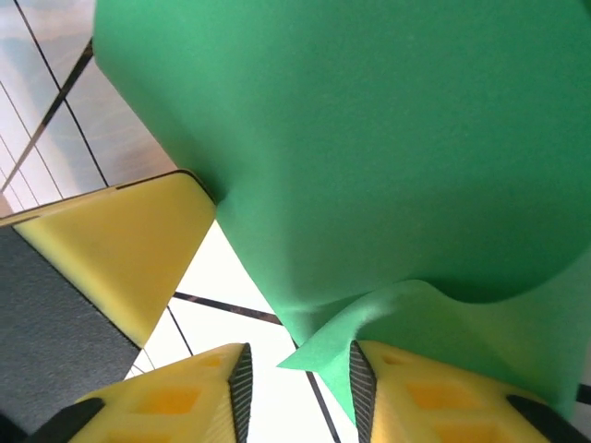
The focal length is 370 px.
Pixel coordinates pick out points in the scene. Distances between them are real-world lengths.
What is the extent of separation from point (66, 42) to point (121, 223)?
0.096 m

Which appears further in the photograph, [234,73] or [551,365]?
[234,73]

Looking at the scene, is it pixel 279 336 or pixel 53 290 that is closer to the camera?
pixel 53 290

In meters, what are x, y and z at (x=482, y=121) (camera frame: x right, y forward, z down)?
(0.026, 0.051, -0.015)

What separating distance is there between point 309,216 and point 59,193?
23.0cm

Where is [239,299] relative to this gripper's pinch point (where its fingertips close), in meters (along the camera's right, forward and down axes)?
(-0.021, 0.034, -0.009)

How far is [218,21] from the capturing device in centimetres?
7.6

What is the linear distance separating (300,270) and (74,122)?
0.136m

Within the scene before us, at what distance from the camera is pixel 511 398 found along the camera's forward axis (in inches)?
2.44

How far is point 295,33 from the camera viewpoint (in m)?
0.065

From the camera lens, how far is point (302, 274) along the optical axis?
95mm

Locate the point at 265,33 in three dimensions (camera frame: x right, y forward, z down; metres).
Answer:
(-0.006, 0.069, -0.037)

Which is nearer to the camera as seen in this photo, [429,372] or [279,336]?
[429,372]

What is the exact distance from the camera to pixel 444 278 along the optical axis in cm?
6.6

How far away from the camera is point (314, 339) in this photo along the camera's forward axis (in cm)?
9.7

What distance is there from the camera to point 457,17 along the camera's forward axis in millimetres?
47

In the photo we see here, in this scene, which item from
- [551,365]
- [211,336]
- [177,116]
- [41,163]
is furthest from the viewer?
[41,163]

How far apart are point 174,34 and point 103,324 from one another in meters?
0.069

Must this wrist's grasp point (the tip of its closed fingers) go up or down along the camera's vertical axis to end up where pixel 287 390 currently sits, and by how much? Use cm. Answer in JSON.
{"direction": "down", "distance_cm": 2.6}

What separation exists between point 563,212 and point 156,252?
7.7 centimetres

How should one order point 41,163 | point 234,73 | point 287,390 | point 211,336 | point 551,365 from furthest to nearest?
1. point 41,163
2. point 211,336
3. point 287,390
4. point 234,73
5. point 551,365

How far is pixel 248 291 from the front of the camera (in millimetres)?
120

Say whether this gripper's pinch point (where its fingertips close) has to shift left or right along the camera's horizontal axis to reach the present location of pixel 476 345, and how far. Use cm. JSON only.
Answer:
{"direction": "right", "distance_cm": 3.2}

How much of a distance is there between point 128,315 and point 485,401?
70 millimetres

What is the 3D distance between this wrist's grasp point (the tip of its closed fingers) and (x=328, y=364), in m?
0.010

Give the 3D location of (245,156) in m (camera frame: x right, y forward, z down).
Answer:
(-0.012, 0.089, -0.017)

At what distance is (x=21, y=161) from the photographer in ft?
0.939
